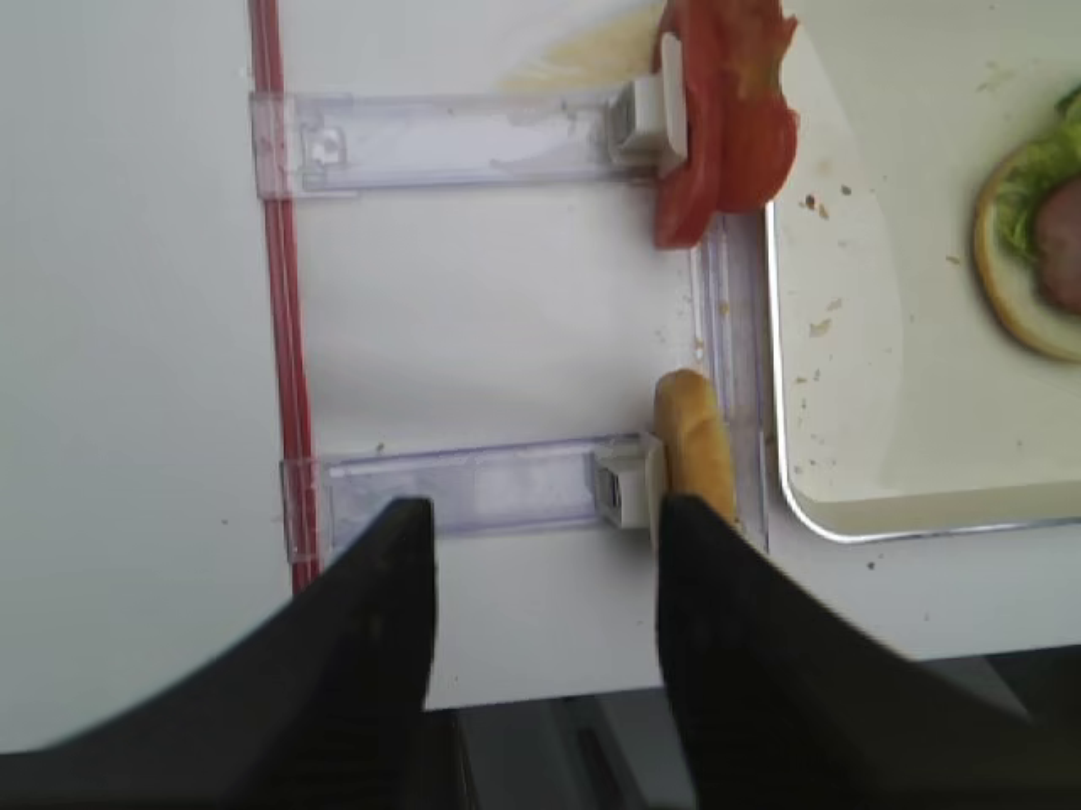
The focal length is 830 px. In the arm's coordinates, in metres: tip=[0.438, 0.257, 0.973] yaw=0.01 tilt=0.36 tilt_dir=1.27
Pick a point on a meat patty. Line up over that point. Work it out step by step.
Meat patty: at (1053, 226)
Where the gripper would land: (481, 420)
Error right in the image ~ 0.217 m
Error up in the image ~ 0.072 m
Image right, in the arm's axes = (cos(yaw), sin(yaw)) = (cos(0.01), sin(0.01)) = (1.000, 0.010)
Image up, in the arm's axes = (-sin(yaw), cos(yaw)) = (-0.010, 1.000)
Move = error right * image right + error up * image up = 0.217 * (1.000, 0.010) + 0.072 * (-0.010, 1.000) = (0.216, 0.074) m
New position = tip + move = (0.438, 0.257) + (0.216, 0.074) = (0.654, 0.331) m
Length of the move = sqrt(0.216**2 + 0.074**2) = 0.228 m
Lined up before the move (within 0.02 m)? 0.228 >= 0.02, so no
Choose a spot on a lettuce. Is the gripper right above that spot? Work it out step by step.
Lettuce: at (1049, 161)
Where the gripper would land: (481, 420)
Error right in the image ~ 0.215 m
Error up in the image ~ 0.097 m
Image right, in the arm's axes = (cos(yaw), sin(yaw)) = (cos(0.01), sin(0.01)) = (1.000, 0.010)
Image up, in the arm's axes = (-sin(yaw), cos(yaw)) = (-0.010, 1.000)
Move = error right * image right + error up * image up = 0.215 * (1.000, 0.010) + 0.097 * (-0.010, 1.000) = (0.214, 0.099) m
New position = tip + move = (0.438, 0.257) + (0.214, 0.099) = (0.652, 0.356) m
Length of the move = sqrt(0.214**2 + 0.099**2) = 0.236 m
Lined up (within 0.02 m)? 0.236 >= 0.02, so no
